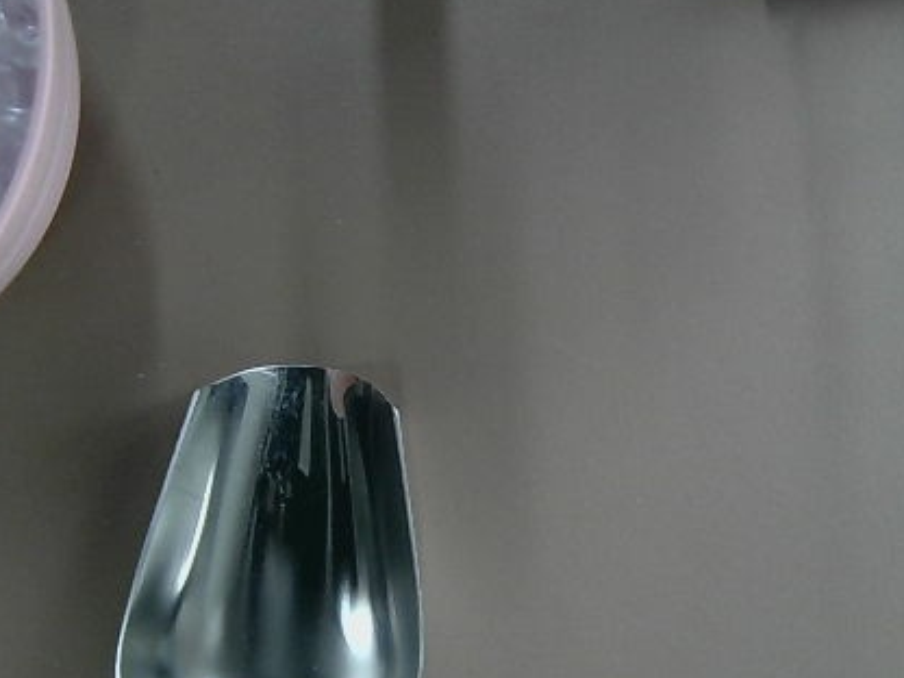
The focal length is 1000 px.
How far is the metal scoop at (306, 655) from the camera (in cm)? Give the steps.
Real size ≈ 10.0 cm
Edge pixels: (116, 655), (422, 655)
Size in the image = 422 − 116 = 306 px
Distance = focal length × real size / size in the image = 1000 × 10.0 / 306 = 32.7 cm
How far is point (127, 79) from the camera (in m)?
0.363
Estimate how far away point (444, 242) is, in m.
0.369
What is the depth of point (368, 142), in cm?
36.7
